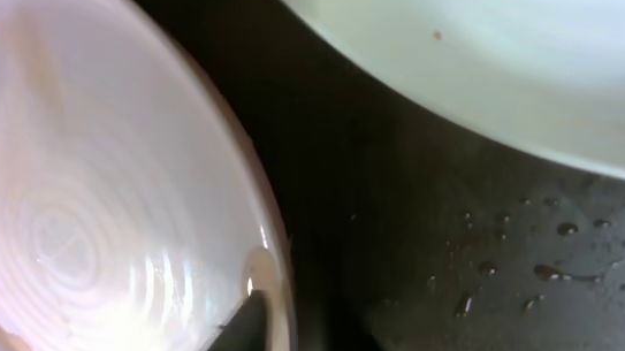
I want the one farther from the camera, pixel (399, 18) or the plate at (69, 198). Probably the plate at (69, 198).
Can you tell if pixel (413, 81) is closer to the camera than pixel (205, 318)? yes
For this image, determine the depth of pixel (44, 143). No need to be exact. Estimated at 12cm.
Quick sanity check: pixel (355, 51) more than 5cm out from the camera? yes
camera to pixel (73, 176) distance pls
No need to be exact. Maybe 12cm.
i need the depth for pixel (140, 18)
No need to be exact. Somewhere near 10cm.
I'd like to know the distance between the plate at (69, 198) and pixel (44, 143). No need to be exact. 2cm
